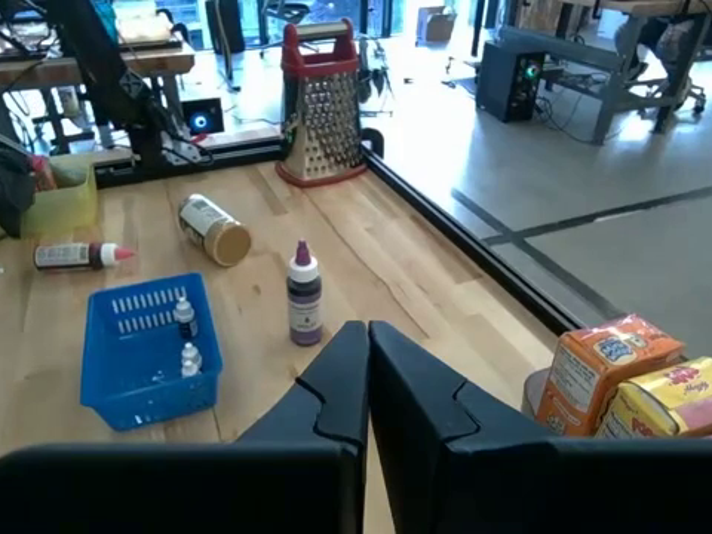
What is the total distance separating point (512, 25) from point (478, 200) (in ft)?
6.172

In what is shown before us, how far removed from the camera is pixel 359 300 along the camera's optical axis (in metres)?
0.568

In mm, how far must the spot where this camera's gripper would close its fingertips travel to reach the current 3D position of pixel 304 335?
393

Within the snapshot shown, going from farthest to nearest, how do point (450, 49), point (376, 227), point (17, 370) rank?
point (450, 49) > point (376, 227) > point (17, 370)

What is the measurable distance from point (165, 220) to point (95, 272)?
14.5 centimetres

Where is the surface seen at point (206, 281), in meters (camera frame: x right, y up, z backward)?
(-0.185, -0.017, -0.590)

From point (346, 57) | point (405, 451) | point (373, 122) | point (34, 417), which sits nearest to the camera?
point (405, 451)

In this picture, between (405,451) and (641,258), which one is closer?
(405,451)

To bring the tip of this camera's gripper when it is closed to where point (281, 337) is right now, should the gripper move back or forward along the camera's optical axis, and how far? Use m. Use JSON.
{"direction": "forward", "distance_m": 0.403}

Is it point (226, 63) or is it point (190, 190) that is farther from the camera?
point (226, 63)

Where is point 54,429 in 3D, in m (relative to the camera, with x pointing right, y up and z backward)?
(-0.265, -0.143, -0.409)

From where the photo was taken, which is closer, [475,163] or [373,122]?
[475,163]

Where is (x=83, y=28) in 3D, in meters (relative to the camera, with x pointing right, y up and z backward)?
(-0.369, 0.323, -0.628)

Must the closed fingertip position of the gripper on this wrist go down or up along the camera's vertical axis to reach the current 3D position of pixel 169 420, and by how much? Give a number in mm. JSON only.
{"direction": "down", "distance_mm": 119}

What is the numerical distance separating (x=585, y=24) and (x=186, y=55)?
3084 mm

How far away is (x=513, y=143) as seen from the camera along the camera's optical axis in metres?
3.278

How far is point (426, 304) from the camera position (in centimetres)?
56.3

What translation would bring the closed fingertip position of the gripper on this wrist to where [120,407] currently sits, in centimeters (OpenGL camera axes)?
(-19.5, -9.6, -27.1)

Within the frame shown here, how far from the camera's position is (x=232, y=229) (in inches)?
23.28

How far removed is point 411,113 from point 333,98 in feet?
10.431

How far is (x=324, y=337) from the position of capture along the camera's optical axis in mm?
514

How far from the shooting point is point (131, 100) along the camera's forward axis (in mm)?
713

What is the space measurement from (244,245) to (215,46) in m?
4.624

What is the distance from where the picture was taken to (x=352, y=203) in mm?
764

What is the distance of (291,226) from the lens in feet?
2.309

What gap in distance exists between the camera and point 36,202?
25.39 inches

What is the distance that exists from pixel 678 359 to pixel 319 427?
0.374 m
